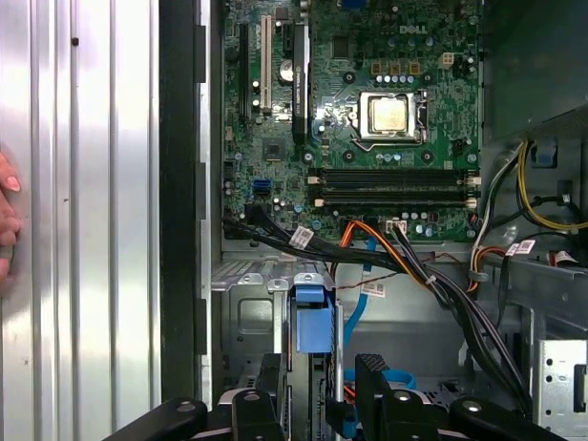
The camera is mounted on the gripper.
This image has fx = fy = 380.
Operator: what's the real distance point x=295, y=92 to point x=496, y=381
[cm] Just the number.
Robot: 25.7
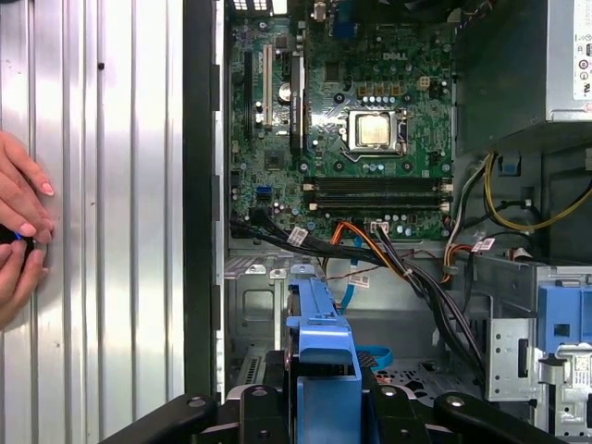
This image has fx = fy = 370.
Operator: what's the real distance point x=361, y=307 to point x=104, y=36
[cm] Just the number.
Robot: 43.5
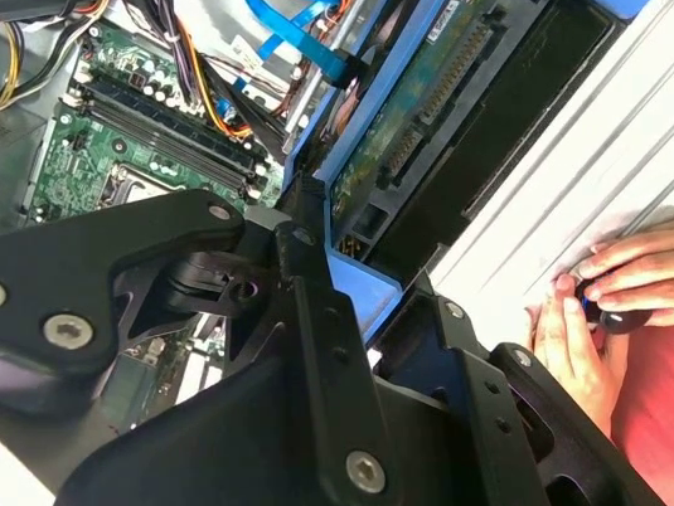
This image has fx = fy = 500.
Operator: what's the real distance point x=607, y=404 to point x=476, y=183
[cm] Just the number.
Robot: 49.5
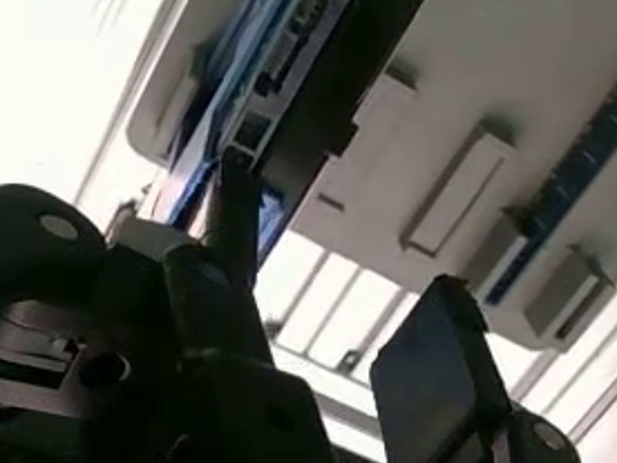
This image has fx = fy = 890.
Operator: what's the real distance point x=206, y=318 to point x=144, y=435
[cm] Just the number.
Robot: 1.6
